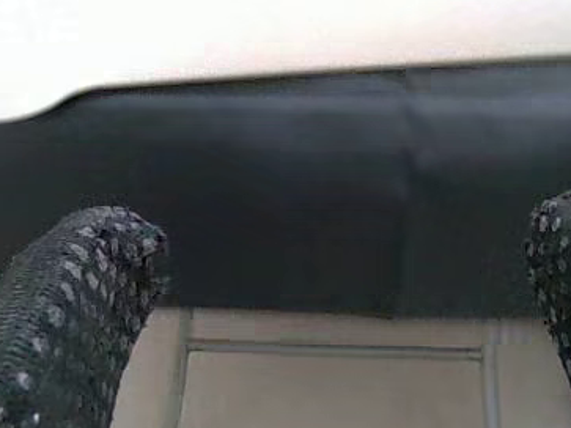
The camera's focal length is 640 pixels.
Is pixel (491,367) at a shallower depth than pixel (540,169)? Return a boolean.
false
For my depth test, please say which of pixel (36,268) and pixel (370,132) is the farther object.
pixel (370,132)
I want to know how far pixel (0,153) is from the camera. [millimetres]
247
